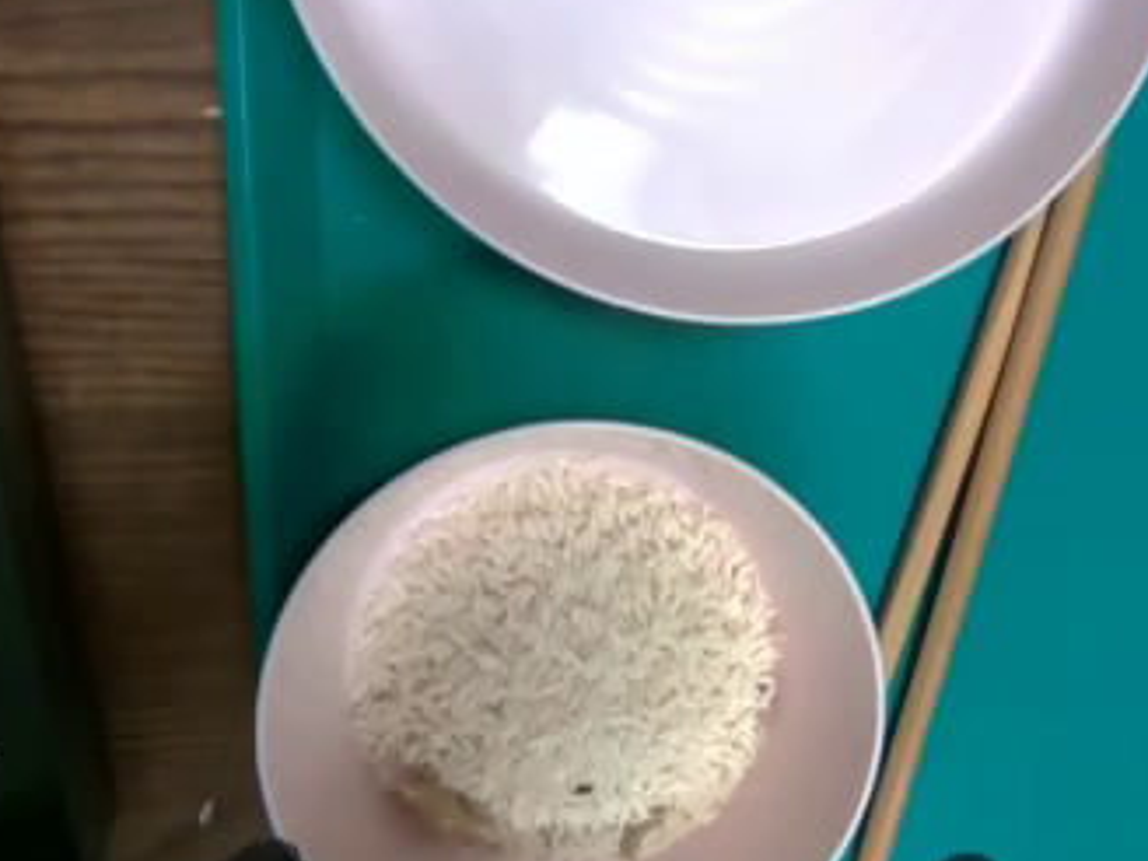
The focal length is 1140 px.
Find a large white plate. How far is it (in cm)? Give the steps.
Pixel: (740, 82)
Opposite edges: (344, 94), (1132, 94)
Apparent size = 1132 - 344 = 788 px
Actual size ≈ 15.7 cm
Depth = focal length * actual size / apparent size = 1140 * 15.7 / 788 = 22.7 cm
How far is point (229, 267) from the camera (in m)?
0.236
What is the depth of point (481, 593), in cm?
24.2
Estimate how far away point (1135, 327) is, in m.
0.265
